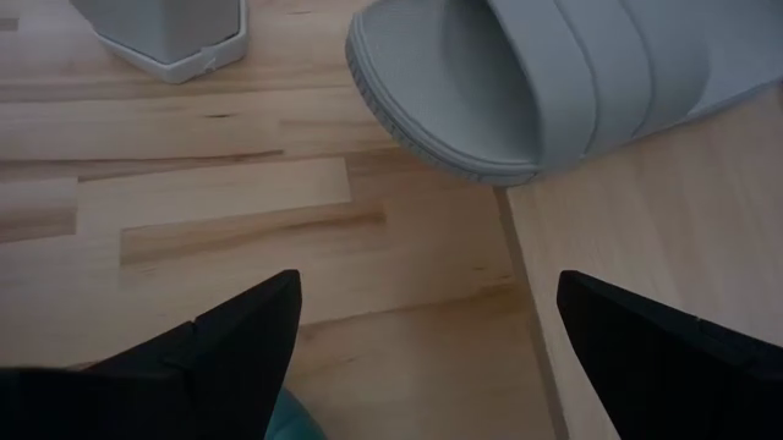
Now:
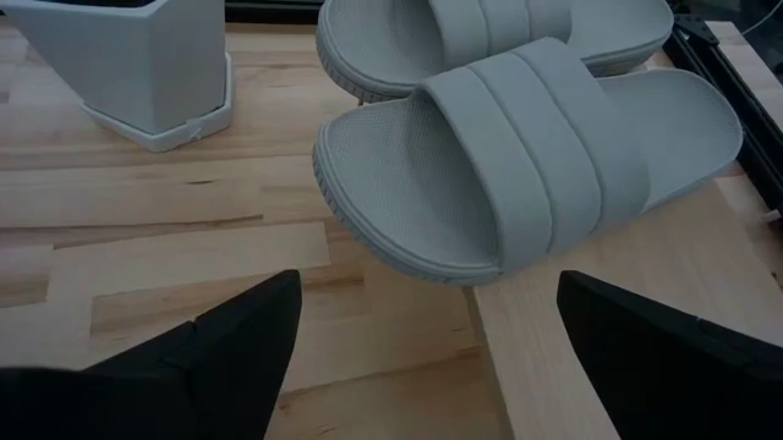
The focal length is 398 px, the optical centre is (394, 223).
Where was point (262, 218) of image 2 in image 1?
[283, 153]
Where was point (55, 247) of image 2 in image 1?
[80, 180]
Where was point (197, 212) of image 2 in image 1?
[217, 146]
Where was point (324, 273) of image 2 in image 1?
[346, 209]
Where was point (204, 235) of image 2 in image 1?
[225, 169]
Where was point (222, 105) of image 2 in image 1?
[237, 33]
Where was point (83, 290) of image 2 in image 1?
[110, 222]
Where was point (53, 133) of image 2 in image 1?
[66, 64]
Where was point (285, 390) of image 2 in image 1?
[307, 324]
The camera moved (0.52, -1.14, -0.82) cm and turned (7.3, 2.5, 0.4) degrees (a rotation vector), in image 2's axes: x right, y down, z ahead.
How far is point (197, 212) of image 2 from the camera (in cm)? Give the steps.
In image 1: (217, 146)
Lens distortion: small
Corrected for the turn = (217, 146) rotated by (-7.3, -2.5, -0.4) degrees = (198, 198)
Parallax in y = 198 - 212 = -14 px
Pixels from centre = 198 - 223 = -25 px
Depth = (focal length × move down - pixels from centre × move ahead) / parallax = (398 × (-1.14) - (-25) × (-0.82)) / (-14) = (-453.72 - 20.5) / (-14) = -474.22 / (-14) = 33.9 cm
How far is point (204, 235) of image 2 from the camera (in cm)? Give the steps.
In image 1: (225, 169)
Lens distortion: small
Corrected for the turn = (225, 169) rotated by (-7.3, -2.5, -0.4) degrees = (206, 221)
Parallax in y = 221 - 235 = -14 px
Pixels from centre = 221 - 223 = -2 px
Depth = (focal length × move down - pixels from centre × move ahead) / parallax = (398 × (-1.14) - (-2) × (-0.82)) / (-14) = (-453.72 - 1.64) / (-14) = -455.36 / (-14) = 32.5 cm
